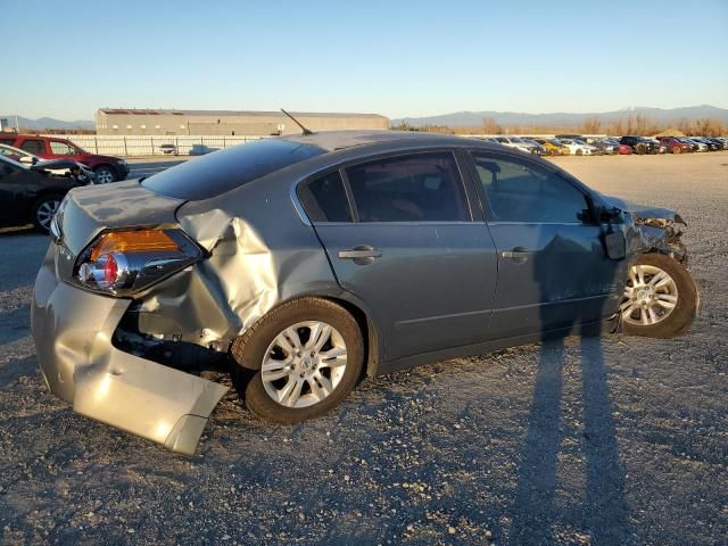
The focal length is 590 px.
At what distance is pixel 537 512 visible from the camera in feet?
8.49

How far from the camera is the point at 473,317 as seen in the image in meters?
3.80

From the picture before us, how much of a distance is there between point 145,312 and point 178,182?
3.33 feet

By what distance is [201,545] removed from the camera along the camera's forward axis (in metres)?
2.35

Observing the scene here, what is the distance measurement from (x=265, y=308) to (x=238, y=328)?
0.17 metres

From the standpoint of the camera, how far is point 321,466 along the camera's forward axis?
2.93m

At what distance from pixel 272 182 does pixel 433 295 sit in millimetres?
1172

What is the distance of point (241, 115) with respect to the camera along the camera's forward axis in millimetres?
75125

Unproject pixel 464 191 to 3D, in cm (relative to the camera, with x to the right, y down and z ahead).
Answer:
(64, -52, 378)

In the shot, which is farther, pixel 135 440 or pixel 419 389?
pixel 419 389

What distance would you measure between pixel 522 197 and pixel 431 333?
1.20 metres

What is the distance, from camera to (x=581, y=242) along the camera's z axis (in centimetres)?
420

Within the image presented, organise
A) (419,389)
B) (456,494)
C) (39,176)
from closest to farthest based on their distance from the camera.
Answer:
(456,494)
(419,389)
(39,176)

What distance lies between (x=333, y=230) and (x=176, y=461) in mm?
1441

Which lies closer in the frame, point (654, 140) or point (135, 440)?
point (135, 440)

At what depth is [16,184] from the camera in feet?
28.6

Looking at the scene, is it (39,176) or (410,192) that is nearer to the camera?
(410,192)

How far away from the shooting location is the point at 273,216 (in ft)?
10.4

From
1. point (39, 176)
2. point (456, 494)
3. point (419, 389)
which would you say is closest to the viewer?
point (456, 494)

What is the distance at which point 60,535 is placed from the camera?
2.38m

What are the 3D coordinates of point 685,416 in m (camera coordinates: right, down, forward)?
(1.89, 0.84, 3.49)

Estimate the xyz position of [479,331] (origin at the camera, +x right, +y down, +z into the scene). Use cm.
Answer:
(75, 38, 387)

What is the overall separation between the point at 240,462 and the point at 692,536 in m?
2.03
